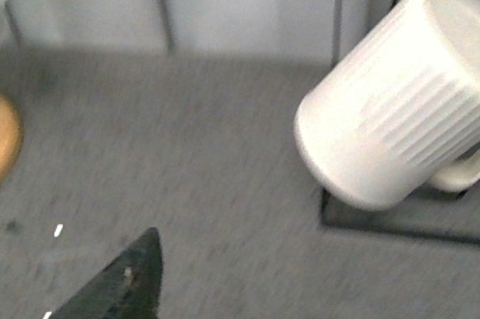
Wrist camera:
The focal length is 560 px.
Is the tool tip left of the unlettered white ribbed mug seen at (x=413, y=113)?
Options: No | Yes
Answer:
Yes
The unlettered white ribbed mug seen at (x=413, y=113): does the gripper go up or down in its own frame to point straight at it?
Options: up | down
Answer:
down
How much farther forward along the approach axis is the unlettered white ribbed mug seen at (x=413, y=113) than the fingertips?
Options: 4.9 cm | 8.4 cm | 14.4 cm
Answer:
14.4 cm
